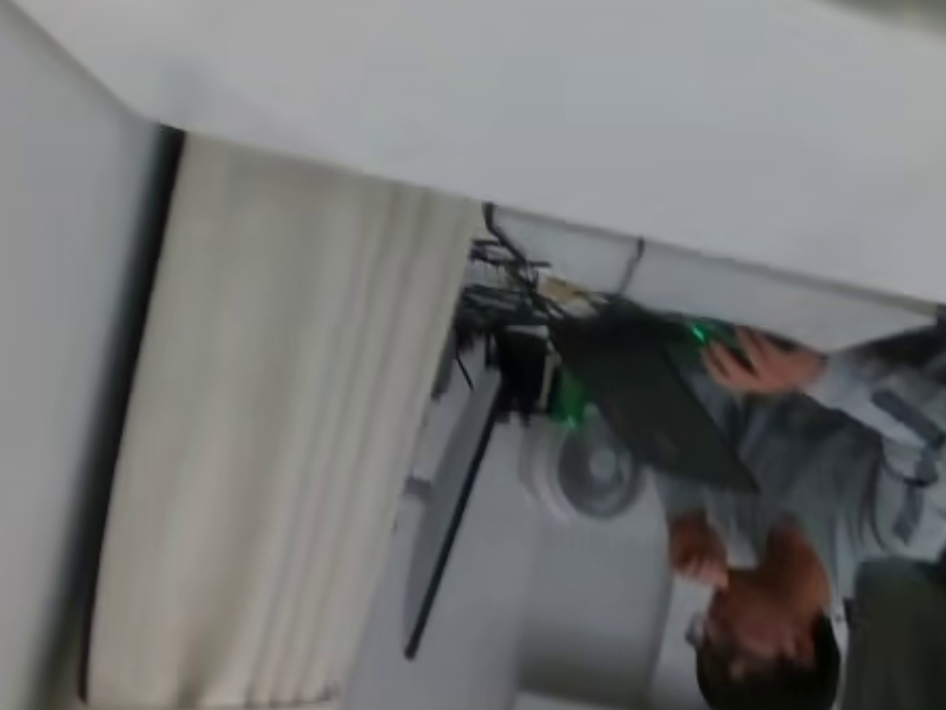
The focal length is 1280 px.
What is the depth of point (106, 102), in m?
0.71
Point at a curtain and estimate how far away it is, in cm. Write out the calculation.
Pixel: (269, 461)
Endpoints: (118, 462), (390, 527)
Span in the image = √((390 − 118)² + (527 − 462)²) = 280 px
Physical span ≈ 18.8 cm
Distance = focal length × physical span / span in the image = 1280 × 18.8 / 280 = 85.9 cm
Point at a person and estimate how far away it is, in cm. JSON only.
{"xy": [773, 611], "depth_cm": 216.9}
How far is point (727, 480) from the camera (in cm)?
183.7
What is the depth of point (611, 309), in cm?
178.8
